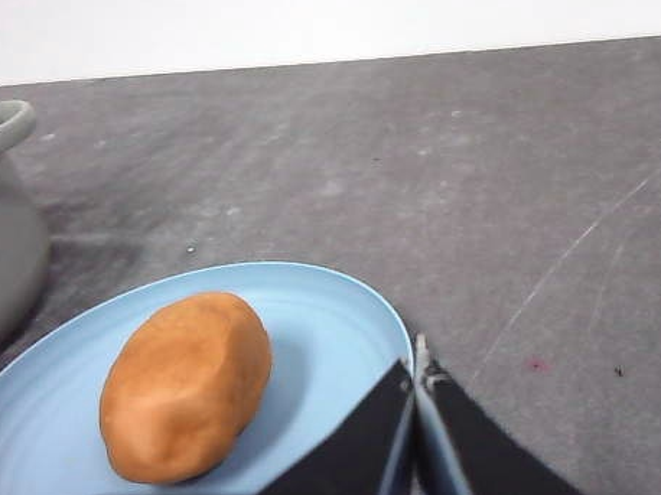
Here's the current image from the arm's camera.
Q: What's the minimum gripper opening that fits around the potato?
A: 2.3 inches or so.
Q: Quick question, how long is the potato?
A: My estimate is 3.3 inches.
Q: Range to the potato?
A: It's 9.6 inches away.
